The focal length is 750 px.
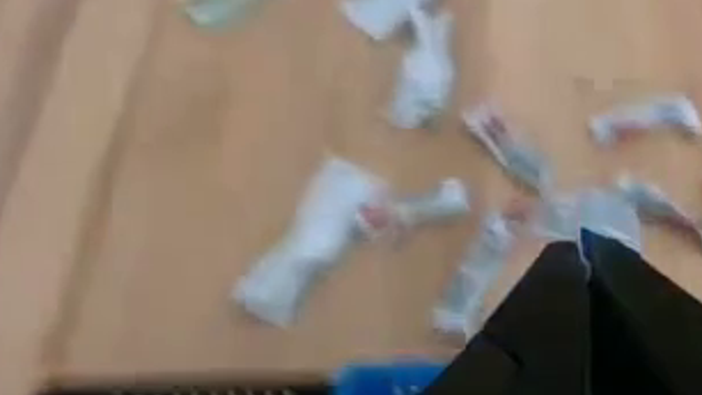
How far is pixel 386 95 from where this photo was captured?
404 mm

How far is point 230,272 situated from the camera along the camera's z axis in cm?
37.0

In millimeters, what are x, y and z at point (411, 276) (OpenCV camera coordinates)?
(30, 37, 356)

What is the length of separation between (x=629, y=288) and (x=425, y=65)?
0.330 m

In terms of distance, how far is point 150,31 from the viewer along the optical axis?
441mm

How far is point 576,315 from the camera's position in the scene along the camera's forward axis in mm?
76

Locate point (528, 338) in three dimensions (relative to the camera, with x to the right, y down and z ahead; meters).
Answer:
(0.017, 0.014, 0.072)

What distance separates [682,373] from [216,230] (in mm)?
331

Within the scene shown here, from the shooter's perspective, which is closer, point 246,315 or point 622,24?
point 246,315

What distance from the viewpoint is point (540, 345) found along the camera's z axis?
0.070m

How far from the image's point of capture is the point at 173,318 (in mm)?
363

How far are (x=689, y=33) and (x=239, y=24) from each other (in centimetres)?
25.9

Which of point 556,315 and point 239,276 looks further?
point 239,276

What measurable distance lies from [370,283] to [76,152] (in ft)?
0.550

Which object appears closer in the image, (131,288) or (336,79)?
(131,288)

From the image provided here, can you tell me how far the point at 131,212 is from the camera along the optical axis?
0.390 m

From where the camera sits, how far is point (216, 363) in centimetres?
35.1

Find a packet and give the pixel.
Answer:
[599,217]
